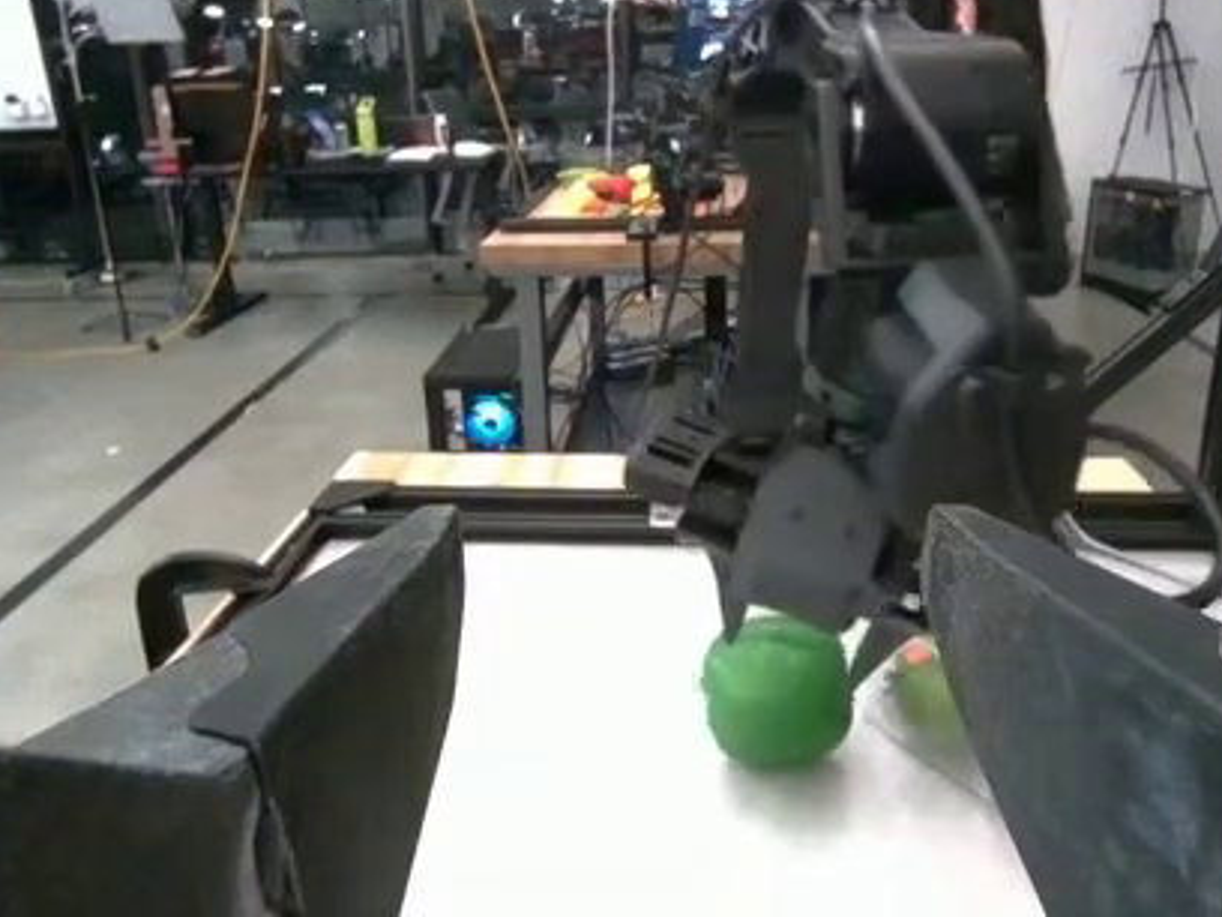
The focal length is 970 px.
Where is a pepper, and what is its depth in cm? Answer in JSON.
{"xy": [780, 693], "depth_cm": 51.4}
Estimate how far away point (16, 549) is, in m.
2.456
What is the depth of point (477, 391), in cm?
225.1
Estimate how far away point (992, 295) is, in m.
0.317
